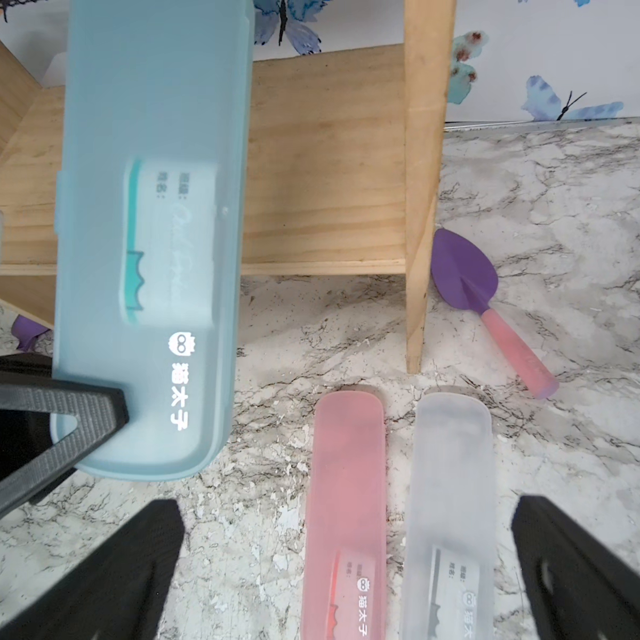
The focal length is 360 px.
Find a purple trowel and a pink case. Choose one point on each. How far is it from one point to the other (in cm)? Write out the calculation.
Purple trowel: pixel (464, 272), depth ≈ 43.7 cm
Pink case: pixel (343, 585), depth ≈ 32.3 cm
Difference across the image ≈ 31.5 cm
Depth difference = 43.7 - 32.3 = 11.4 cm
Distance = √(difference across the image² + depth difference²) = √(31.5² + 11.4²) = 33.5 cm
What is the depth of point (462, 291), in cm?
43.1
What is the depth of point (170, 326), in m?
0.142
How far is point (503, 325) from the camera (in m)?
0.389
